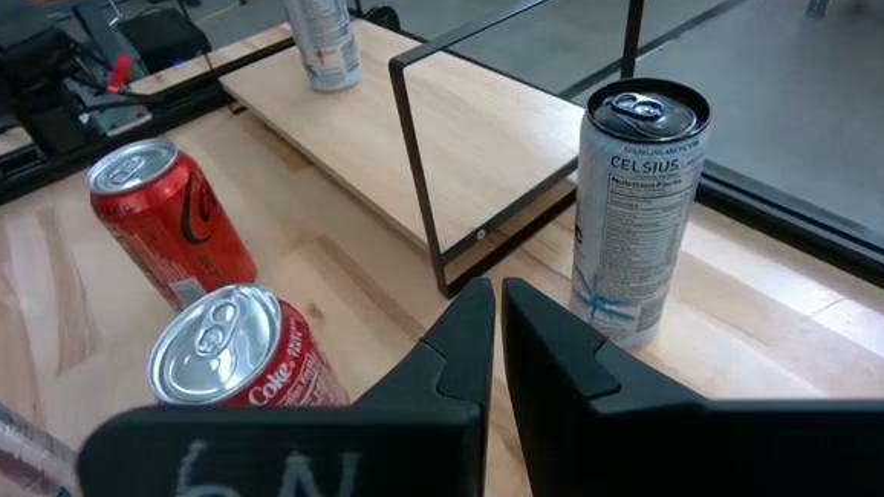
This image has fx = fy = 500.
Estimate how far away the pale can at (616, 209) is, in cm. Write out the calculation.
True span ≈ 5.2 cm
Edges: (576, 204), (687, 219)
Span in the image = √((687 − 576)² + (219 − 204)²) = 112 px
Distance = focal length × true span / span in the image = 500 × 5.2 / 112 = 23.2 cm
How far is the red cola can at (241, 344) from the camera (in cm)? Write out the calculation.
True span ≈ 6.3 cm
Edges: (157, 343), (317, 346)
Span in the image = √((317 − 157)² + (346 − 343)²) = 160 px
Distance = focal length × true span / span in the image = 500 × 6.3 / 160 = 19.7 cm
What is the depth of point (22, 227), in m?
0.479
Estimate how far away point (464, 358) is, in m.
0.070
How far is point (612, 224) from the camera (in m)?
0.240
